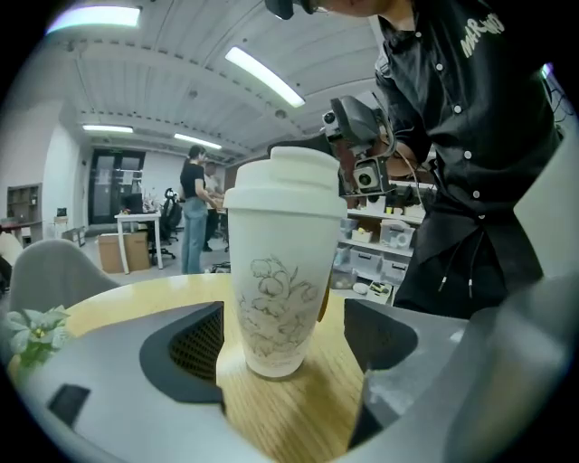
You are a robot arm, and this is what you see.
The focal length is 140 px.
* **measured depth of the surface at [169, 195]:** 1.82 m
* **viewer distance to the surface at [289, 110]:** 2.15 m
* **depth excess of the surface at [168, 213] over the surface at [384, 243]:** 0.29 m
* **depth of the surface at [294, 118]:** 2.41 m
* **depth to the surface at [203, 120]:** 2.34 m
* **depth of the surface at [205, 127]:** 2.66 m
